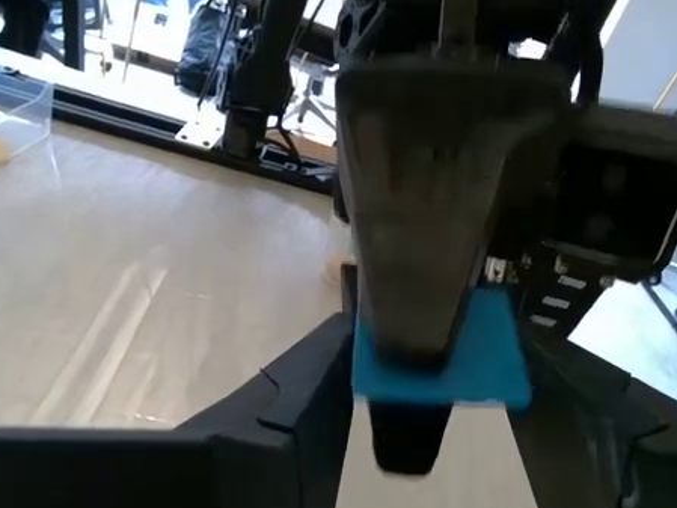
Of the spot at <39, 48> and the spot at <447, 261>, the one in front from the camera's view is the spot at <447, 261>.
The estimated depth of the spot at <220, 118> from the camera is 75.7 cm.
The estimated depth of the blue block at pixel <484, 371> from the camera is 8.4 cm.
